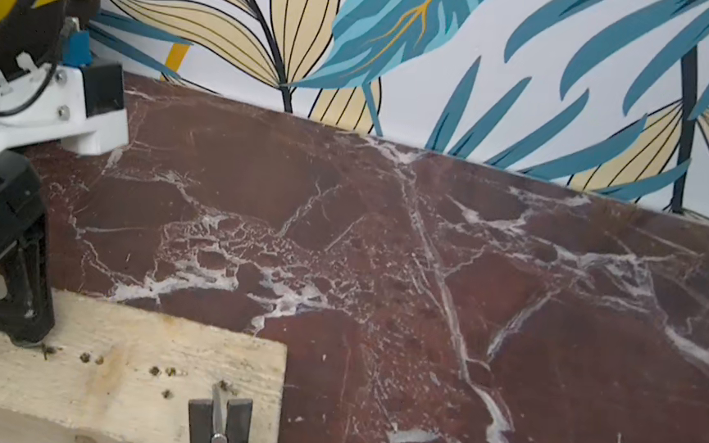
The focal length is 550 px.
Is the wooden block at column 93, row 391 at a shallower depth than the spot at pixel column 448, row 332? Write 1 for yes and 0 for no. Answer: 1
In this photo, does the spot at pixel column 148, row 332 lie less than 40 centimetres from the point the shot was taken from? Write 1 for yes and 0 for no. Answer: 1
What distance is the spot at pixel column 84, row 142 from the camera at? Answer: ~27.3 centimetres.
